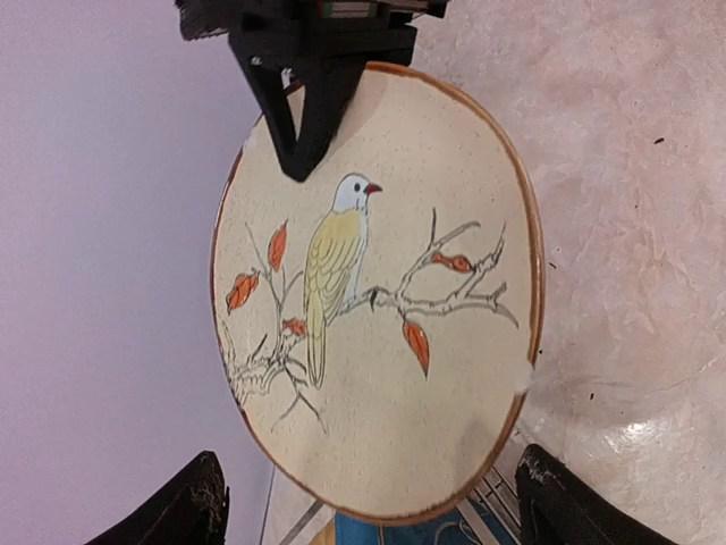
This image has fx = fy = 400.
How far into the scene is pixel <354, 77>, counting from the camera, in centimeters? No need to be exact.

roughly 14 cm

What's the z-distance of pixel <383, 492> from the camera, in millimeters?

roughly 144 mm

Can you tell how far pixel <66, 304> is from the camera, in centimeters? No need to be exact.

roughly 45 cm

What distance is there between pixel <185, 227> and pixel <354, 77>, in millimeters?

roughly 486 mm

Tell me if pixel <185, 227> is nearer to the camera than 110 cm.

yep

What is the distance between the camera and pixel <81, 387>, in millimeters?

roughly 469 mm

